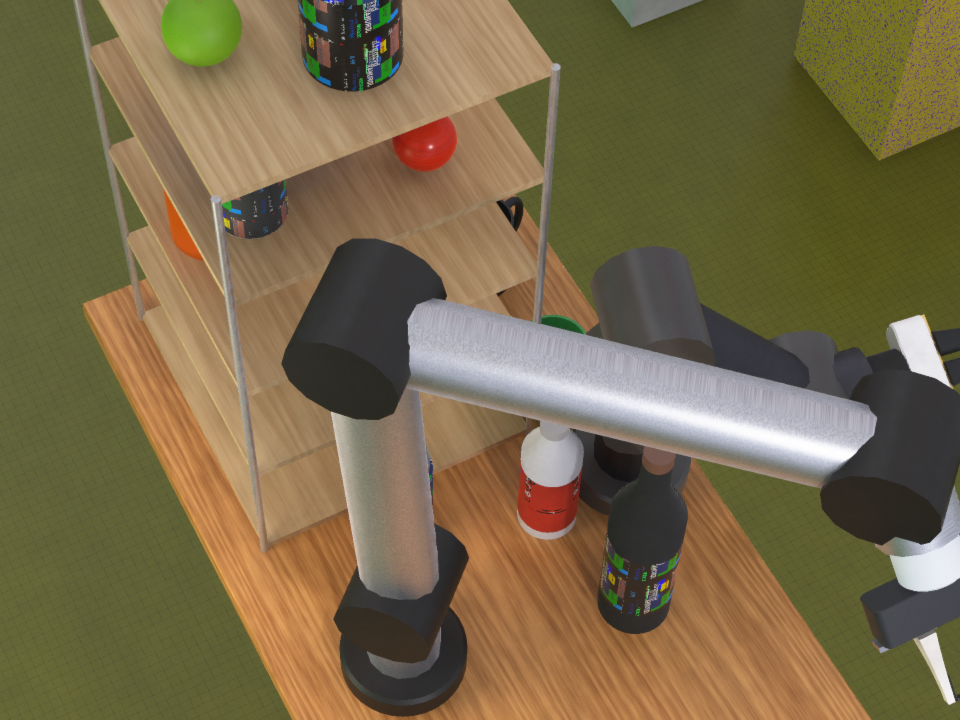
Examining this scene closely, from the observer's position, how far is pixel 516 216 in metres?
2.38

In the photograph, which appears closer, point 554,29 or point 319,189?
point 319,189

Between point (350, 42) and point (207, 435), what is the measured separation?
67.8 cm

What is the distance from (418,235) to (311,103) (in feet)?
1.04

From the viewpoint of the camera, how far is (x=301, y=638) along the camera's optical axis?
6.997 ft

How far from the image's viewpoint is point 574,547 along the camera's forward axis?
219.8 centimetres

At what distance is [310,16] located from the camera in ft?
5.57

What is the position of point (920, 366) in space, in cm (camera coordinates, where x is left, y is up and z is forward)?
(-45.2, -0.7, 212.7)

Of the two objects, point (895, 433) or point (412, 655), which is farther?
point (412, 655)

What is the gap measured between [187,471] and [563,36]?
1758mm

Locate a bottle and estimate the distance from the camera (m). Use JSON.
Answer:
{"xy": [549, 481], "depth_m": 2.102}

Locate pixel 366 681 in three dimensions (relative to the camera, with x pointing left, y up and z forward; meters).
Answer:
(0.113, -0.321, 2.069)

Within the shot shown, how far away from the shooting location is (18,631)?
121.76 inches

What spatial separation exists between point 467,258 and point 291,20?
1.100ft

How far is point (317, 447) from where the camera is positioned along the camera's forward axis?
208.1cm

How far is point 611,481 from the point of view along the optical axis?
2.20m

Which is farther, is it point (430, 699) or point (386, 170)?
point (430, 699)

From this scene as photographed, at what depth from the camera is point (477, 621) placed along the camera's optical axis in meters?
2.15
